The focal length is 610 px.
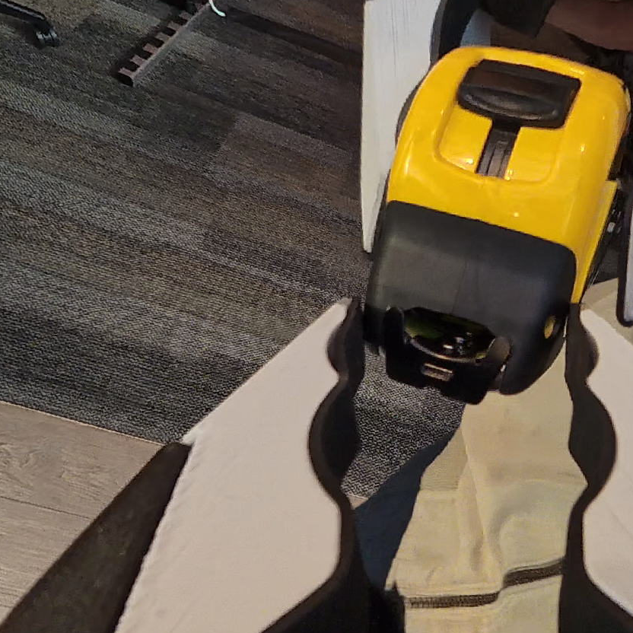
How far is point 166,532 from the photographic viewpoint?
0.270 feet

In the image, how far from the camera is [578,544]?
68 mm

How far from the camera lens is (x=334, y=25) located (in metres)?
2.175

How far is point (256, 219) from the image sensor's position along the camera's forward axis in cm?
167.2

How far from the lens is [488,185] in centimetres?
12.9

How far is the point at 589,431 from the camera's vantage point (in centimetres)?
9.4

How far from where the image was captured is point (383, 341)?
0.145 metres

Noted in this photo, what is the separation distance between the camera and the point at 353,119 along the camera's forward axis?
1929 millimetres
